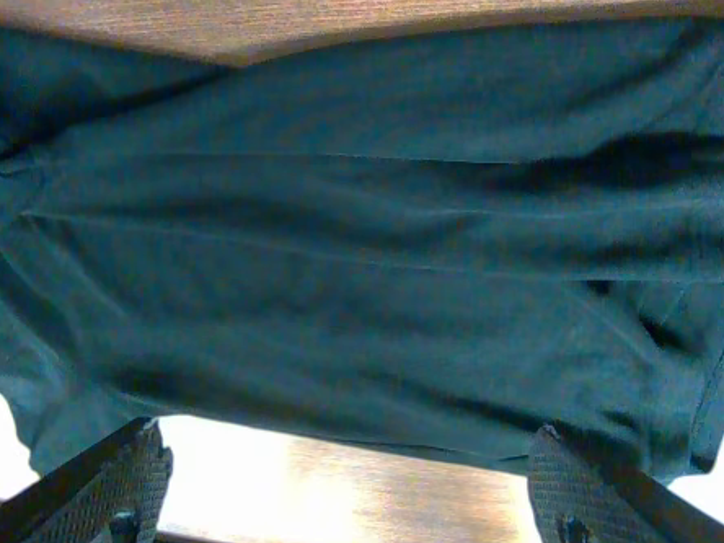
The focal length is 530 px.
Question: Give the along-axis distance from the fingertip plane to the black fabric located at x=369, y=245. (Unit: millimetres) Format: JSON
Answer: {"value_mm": 222}

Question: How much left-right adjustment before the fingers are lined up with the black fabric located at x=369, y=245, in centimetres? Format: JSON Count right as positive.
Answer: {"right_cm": 1.2}

